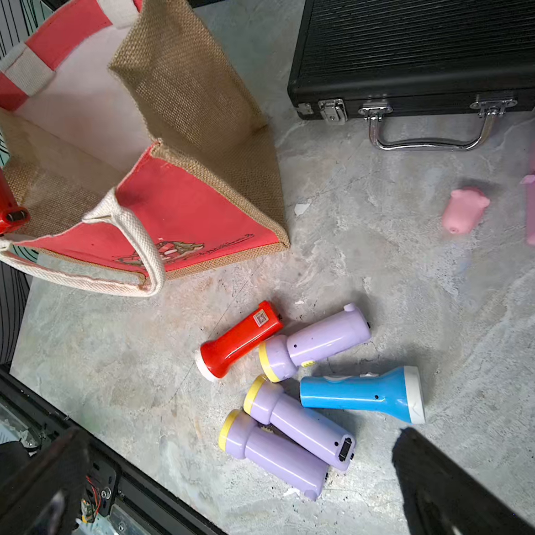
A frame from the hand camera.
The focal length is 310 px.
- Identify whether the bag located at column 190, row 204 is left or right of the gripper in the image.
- left
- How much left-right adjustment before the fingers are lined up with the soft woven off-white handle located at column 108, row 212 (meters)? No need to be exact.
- 0.09 meters to the left
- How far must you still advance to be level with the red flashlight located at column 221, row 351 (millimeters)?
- 241 millimeters
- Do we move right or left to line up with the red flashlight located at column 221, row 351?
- left
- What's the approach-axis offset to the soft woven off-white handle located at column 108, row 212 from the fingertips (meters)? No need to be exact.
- 0.16 meters
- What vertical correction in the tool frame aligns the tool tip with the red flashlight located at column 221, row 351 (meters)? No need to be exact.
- 0.17 meters down
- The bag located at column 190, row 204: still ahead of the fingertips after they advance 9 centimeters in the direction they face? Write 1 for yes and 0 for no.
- 1
